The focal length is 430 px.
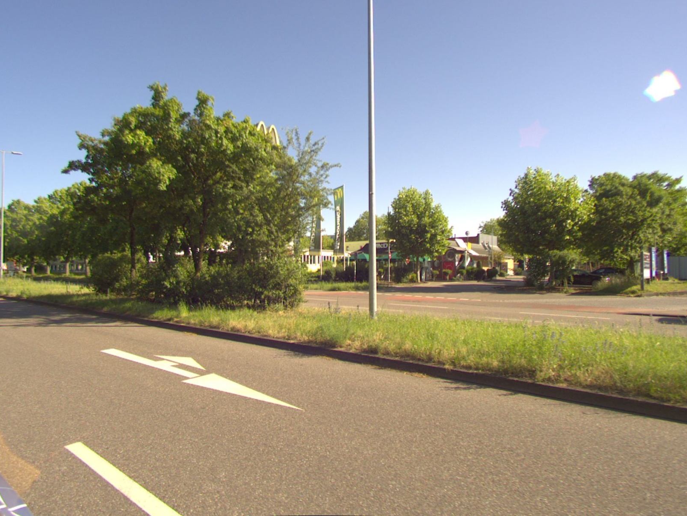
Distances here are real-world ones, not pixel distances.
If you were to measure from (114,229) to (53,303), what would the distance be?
1594 inches

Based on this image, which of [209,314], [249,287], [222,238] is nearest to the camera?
[209,314]

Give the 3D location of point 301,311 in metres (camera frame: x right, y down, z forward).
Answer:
(-1.05, 1.29, 10.59)

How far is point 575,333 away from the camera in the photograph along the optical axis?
21.2 ft

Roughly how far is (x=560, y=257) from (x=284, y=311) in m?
22.3

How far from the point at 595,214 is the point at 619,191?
18.3 ft

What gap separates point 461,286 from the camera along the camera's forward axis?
33.2 meters

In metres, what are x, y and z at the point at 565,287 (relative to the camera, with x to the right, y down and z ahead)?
(13.86, 1.75, 27.54)

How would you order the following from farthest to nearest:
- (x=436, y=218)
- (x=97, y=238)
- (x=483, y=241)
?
(x=483, y=241)
(x=97, y=238)
(x=436, y=218)

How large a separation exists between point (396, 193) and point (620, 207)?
16.2 meters

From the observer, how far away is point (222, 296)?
38.6 feet

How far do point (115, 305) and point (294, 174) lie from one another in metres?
6.85

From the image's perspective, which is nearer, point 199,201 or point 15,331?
point 15,331

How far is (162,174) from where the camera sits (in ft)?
34.7

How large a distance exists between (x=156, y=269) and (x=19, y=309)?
16.6 feet

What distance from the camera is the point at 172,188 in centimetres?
1256

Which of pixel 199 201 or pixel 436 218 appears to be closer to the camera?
pixel 199 201

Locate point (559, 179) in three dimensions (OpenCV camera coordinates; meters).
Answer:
(14.29, -5.04, 29.17)

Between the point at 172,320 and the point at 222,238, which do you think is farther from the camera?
the point at 222,238

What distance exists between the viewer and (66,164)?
1515 centimetres

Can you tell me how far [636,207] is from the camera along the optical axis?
93.4 ft

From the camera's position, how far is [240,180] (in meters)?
13.4

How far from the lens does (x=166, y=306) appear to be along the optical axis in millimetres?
11443
